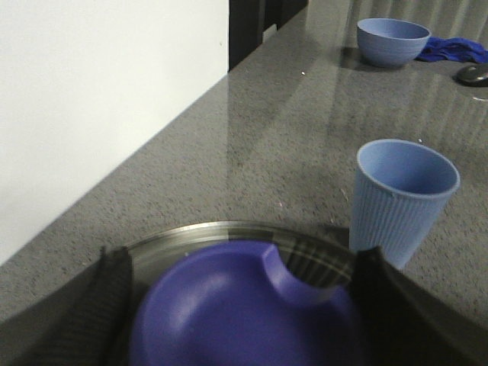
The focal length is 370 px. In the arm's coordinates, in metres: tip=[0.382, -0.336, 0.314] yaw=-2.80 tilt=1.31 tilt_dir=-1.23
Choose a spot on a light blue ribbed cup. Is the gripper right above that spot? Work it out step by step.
Light blue ribbed cup: pixel (406, 183)
Spot straight below the gripper: (243, 274)
Gap right in the picture ≈ 0.160 m
Gap up in the picture ≈ 0.208 m
Picture right, in the arm's axes = (cos(yaw), sin(yaw)) = (cos(-2.80), sin(-2.80)) = (-0.942, -0.335)
Picture up, in the arm's axes = (-sin(yaw), cos(yaw)) = (0.335, -0.942)
Move = gap right · picture right + gap up · picture up = 0.160 · (-0.942, -0.335) + 0.208 · (0.335, -0.942) = (-0.081, -0.250) m
Target = tip + move = (0.382, -0.336) + (-0.081, -0.250) = (0.301, -0.586) m
Length of the move = √((-0.081)² + (-0.250)²) = 0.263 m
Lined up (within 0.02 m)? 0.263 ≥ 0.02, so no
